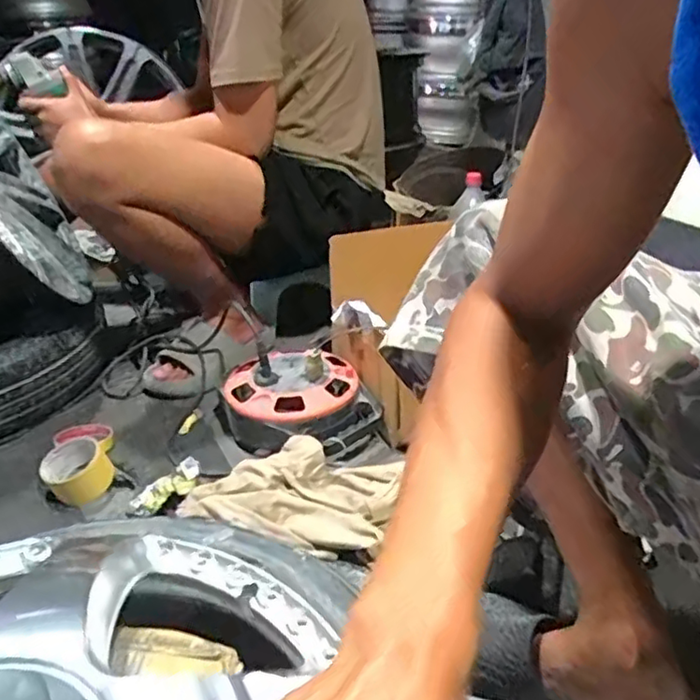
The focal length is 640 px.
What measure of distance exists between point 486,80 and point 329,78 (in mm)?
288

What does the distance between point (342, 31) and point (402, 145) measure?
0.853 metres

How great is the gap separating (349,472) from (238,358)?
374 millimetres

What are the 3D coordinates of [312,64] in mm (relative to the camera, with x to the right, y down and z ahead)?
(-60, -452, 1014)

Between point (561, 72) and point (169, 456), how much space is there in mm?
808

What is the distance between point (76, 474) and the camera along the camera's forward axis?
892 millimetres

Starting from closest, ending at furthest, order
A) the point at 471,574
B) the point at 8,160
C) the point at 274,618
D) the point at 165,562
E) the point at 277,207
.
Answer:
1. the point at 471,574
2. the point at 274,618
3. the point at 165,562
4. the point at 277,207
5. the point at 8,160

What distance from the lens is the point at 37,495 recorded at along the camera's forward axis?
2.881 ft

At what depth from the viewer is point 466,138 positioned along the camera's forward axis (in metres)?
2.753

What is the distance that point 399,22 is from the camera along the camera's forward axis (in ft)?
8.323

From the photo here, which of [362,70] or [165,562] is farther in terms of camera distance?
[362,70]

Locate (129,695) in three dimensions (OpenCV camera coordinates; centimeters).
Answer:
(-12.4, 19.4, 36.0)

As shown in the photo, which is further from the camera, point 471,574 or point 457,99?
point 457,99

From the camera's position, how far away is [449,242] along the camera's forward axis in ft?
1.911

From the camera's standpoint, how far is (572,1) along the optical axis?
267mm

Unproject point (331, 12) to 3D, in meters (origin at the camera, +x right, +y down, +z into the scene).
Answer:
(-0.029, -0.527, 1.004)

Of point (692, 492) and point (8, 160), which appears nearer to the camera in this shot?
point (692, 492)

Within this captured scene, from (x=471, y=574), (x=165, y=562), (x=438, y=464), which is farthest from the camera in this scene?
(x=165, y=562)

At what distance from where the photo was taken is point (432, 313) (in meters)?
0.595

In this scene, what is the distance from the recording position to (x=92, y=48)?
5.401 ft

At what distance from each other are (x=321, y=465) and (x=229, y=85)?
22.82 inches

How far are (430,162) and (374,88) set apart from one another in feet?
1.867

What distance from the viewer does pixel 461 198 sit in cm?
132.1
